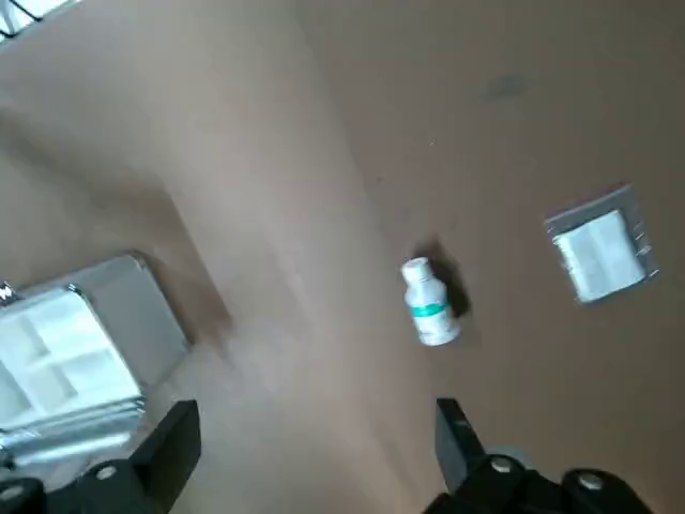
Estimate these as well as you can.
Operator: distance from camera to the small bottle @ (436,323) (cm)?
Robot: 47.6
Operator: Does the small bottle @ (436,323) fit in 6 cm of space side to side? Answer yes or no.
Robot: yes
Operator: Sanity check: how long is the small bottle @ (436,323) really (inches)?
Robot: 4.0
